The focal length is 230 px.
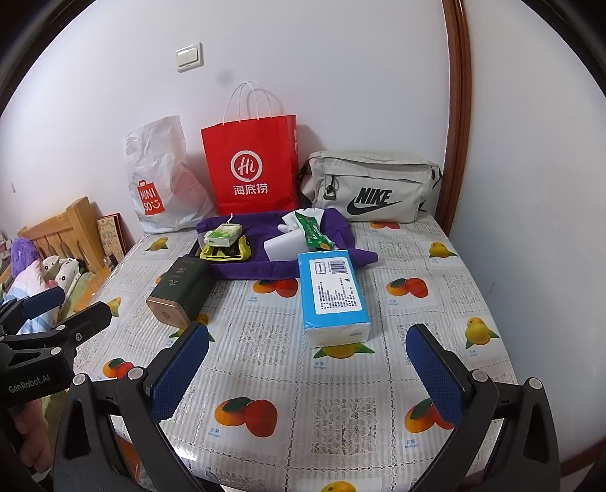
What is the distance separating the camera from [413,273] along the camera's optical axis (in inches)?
17.30

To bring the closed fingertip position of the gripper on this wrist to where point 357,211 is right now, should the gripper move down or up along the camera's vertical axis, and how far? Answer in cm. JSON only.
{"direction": "up", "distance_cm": 15.3}

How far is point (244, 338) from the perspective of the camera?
13.29 inches

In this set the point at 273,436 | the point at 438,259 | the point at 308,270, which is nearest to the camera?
the point at 273,436

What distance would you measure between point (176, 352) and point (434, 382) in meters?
0.105

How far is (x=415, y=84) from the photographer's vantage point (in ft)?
1.609

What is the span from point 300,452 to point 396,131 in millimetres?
766

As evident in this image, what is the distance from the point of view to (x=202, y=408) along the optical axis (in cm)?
24.2

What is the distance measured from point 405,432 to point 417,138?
0.730m

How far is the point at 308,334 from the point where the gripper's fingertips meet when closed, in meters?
0.181

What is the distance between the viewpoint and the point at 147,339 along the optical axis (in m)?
0.322

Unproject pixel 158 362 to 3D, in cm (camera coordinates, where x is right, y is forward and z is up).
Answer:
(-5.8, 7.0, -4.1)

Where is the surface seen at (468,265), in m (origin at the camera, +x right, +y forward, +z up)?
(0.502, 0.606, -0.024)

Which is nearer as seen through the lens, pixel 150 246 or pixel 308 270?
pixel 308 270

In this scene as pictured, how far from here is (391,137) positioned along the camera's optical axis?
60.1 cm

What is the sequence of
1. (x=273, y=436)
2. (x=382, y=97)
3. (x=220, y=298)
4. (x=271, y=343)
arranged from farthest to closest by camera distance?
1. (x=382, y=97)
2. (x=220, y=298)
3. (x=271, y=343)
4. (x=273, y=436)

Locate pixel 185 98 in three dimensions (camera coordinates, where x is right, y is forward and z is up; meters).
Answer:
(-0.374, 0.517, 0.486)

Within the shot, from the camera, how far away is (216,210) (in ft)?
2.136

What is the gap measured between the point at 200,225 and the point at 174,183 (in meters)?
0.133

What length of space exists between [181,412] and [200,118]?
731mm

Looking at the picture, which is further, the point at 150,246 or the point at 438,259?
the point at 150,246

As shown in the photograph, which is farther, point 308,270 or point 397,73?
point 397,73

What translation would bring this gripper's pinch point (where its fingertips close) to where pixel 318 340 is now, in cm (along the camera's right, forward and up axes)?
(1.4, 18.1, -7.8)

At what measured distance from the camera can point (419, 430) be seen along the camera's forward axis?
0.207 metres

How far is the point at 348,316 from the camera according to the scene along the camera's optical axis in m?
0.299

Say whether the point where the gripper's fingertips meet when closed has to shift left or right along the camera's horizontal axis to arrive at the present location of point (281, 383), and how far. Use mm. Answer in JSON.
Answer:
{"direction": "left", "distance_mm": 37}

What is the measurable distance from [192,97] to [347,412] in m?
0.832
